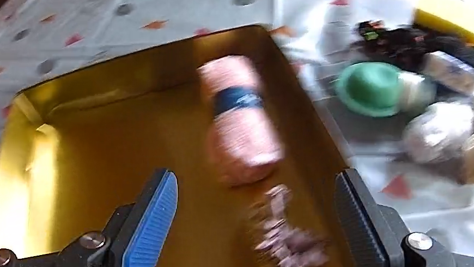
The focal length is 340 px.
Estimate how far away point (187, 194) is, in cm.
25.8
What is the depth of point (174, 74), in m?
0.334
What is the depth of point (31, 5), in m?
0.523
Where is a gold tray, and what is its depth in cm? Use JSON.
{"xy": [85, 136], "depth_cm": 30.4}
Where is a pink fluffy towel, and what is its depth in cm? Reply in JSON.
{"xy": [245, 148], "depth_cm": 24.1}
